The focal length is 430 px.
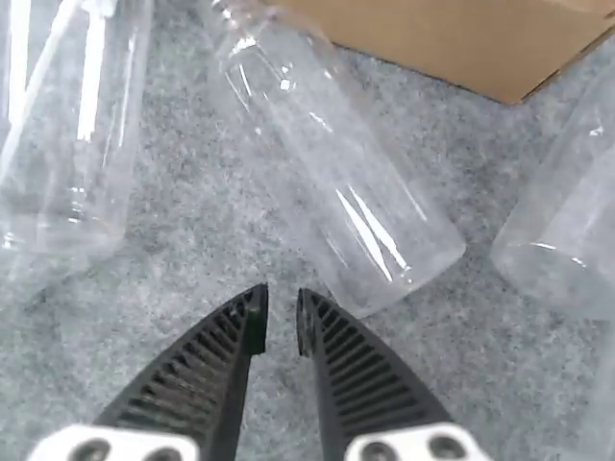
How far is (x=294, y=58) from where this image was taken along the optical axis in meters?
0.160

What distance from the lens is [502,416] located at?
147 millimetres

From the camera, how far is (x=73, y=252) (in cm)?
14.0

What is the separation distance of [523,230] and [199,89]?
0.128 metres

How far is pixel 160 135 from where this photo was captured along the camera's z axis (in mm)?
150

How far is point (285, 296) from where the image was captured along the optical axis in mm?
145

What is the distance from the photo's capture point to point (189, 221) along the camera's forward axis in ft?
0.478

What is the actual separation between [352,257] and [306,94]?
0.062 m

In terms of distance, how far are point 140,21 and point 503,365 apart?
6.94 inches

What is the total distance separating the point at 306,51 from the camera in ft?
0.526

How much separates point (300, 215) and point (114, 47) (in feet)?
0.291

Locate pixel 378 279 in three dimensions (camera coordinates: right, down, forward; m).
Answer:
(0.022, 0.017, 0.150)

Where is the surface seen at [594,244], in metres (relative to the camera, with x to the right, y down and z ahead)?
(0.103, 0.005, 0.161)

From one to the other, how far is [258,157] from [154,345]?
0.234ft

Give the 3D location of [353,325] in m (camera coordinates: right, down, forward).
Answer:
(0.009, 0.024, 0.109)

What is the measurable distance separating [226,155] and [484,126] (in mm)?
97

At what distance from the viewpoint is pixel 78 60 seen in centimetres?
15.2

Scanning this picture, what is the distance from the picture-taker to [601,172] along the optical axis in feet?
0.545
